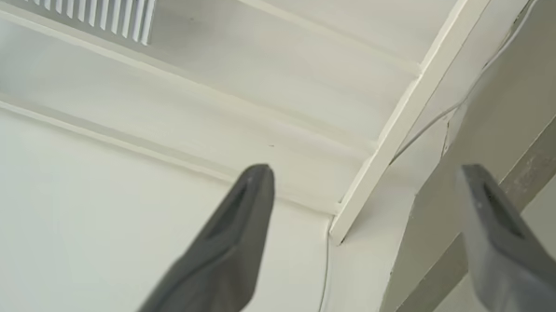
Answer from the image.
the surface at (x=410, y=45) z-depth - 102 cm
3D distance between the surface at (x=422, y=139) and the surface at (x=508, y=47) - 32 cm
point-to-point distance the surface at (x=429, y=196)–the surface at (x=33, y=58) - 91 cm
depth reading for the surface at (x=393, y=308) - 101 cm
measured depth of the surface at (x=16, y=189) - 100 cm
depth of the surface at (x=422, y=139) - 111 cm
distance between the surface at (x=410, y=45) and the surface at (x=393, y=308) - 61 cm
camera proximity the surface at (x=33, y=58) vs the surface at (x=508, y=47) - The surface at (x=508, y=47)
